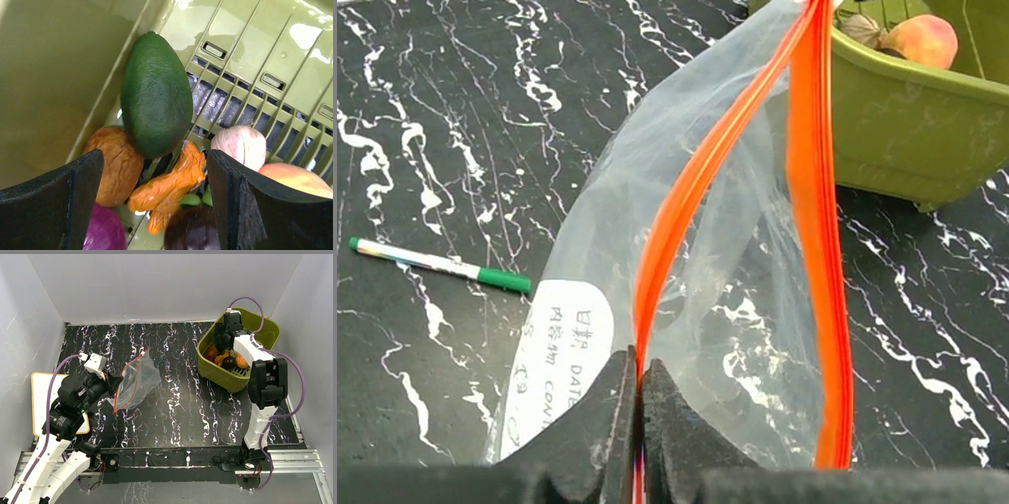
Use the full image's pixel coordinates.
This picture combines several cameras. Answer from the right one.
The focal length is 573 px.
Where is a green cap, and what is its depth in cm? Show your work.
Pixel: (504, 280)
Edge pixels: (478, 272), (531, 287)
Apparent span = sqrt((531 - 478)^2 + (287 - 272)^2) = 55 px
Actual span: about 4.2 cm
Distance = focal length * actual span / apparent span = 573 * 4.2 / 55 = 43.8 cm
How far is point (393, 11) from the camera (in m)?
0.55
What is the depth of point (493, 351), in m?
0.41
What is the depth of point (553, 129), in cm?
52.3
